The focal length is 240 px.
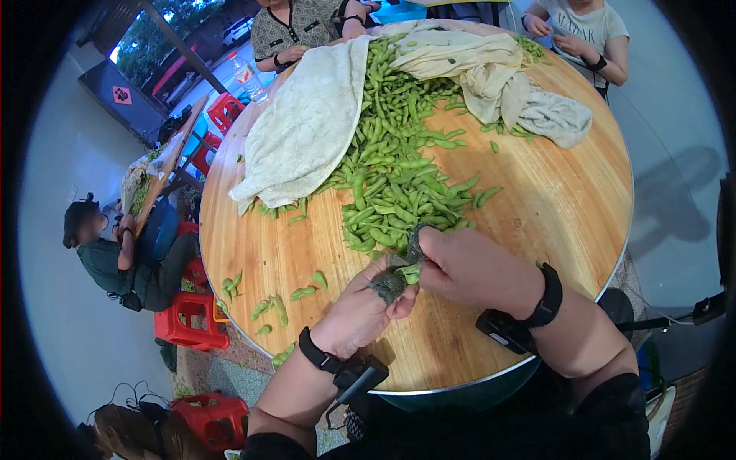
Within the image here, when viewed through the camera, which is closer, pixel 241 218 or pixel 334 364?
pixel 334 364

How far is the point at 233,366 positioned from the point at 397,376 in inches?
58.46

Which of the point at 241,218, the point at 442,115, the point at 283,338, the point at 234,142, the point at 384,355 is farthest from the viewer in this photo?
the point at 234,142

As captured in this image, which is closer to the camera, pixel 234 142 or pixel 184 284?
pixel 234 142

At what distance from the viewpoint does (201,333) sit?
42.53 inches

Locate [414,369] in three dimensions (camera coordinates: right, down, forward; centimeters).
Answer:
(4.7, 17.1, 25.5)

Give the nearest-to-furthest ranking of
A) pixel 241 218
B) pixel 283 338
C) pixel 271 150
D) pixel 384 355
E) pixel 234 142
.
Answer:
1. pixel 384 355
2. pixel 283 338
3. pixel 271 150
4. pixel 241 218
5. pixel 234 142

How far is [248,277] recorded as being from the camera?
0.384 metres

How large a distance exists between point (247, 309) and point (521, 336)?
418 millimetres

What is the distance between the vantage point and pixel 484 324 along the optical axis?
0.230 m

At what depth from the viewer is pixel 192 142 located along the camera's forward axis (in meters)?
1.229

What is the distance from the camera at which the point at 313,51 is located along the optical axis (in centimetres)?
37.1

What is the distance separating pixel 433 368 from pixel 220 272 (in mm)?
450

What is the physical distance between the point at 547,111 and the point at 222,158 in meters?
0.843

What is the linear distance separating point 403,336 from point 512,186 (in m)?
0.264

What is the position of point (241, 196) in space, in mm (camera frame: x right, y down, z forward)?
(-264, -70, 401)

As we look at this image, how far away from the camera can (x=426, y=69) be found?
1.061 ft

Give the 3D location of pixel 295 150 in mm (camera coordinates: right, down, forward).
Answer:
(-135, -136, 357)

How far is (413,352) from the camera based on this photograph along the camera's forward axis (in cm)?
26.6

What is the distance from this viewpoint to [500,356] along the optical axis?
9.02 inches

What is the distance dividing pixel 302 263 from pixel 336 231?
76 millimetres

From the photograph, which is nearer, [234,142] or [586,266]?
[586,266]

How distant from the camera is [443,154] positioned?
0.361 metres
